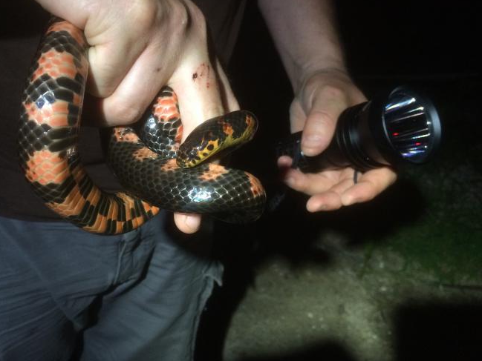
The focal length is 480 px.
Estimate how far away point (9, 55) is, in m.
0.351
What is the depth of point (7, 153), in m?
0.392
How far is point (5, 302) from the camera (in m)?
0.420
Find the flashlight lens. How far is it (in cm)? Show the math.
Location: (409, 126)
Edges: (399, 91), (420, 161)
Span in the image = √((420 - 399)² + (161 - 91)²) = 73 px
Real span ≈ 6.2 cm
Depth = focal length × real span / span in the image = 480 × 6.2 / 73 = 40.8 cm
